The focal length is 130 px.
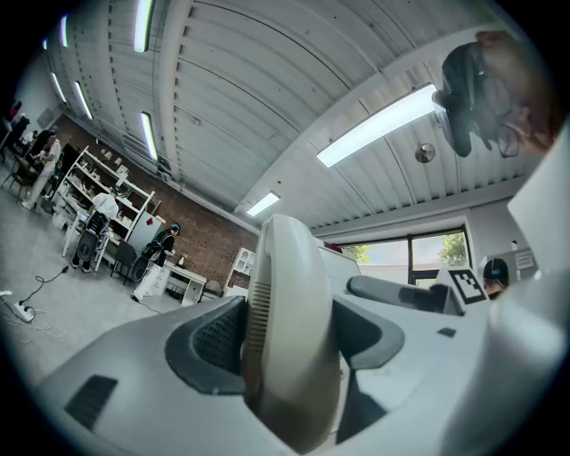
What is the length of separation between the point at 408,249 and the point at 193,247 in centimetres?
482.1

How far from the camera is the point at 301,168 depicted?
1.897 m

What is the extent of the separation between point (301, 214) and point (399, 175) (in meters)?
2.063

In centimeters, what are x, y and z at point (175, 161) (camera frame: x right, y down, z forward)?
(-260.9, -159.5, 243.3)

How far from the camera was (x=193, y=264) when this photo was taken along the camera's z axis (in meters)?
3.087

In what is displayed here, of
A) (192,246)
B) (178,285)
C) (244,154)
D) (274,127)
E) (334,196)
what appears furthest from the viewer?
(192,246)

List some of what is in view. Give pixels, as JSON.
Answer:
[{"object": "handset", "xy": [287, 330]}]

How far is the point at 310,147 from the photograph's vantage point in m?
1.530

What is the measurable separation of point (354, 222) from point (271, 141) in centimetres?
211.3

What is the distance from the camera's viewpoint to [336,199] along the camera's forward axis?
223.6 centimetres

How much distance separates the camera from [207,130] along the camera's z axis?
1.637 metres

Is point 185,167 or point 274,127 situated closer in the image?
point 274,127

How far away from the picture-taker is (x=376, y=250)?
7.868 feet

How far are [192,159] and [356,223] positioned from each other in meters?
3.694

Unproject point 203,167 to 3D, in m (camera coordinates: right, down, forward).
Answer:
(-1.825, -1.351, 2.531)

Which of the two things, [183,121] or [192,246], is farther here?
[192,246]

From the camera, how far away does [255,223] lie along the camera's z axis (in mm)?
4225

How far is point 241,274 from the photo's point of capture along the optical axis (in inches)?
147.95
